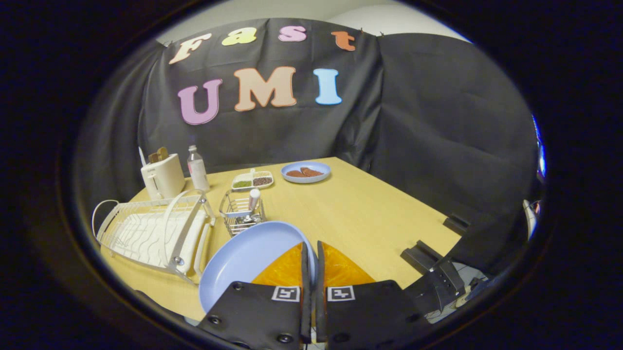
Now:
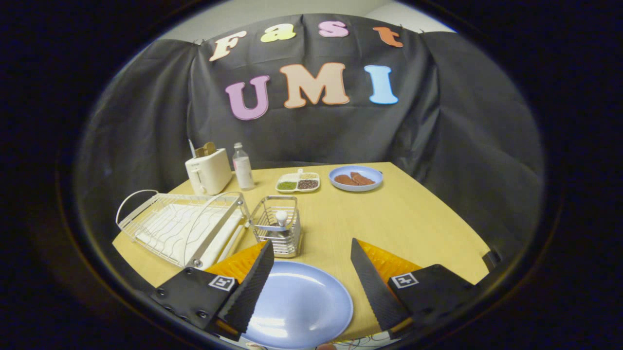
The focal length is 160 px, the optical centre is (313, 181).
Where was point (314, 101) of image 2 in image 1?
[263, 104]
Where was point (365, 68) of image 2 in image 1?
[314, 71]
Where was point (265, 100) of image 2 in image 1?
[215, 104]
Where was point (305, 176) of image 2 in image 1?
[258, 175]
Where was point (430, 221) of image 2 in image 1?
[382, 200]
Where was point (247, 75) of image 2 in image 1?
[202, 79]
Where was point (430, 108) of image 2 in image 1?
[371, 106]
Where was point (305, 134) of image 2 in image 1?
[253, 136]
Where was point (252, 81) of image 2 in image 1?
[205, 85]
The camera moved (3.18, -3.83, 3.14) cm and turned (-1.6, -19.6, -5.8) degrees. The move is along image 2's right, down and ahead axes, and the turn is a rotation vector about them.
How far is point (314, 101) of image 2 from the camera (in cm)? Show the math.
Match in image 1: (263, 104)
Lens distortion: too large to triangulate
Depth by eye ≈ 76.6 cm
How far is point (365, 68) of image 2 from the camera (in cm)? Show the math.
Match in image 1: (314, 71)
Lens distortion: too large to triangulate
Depth by eye ≈ 65.6 cm
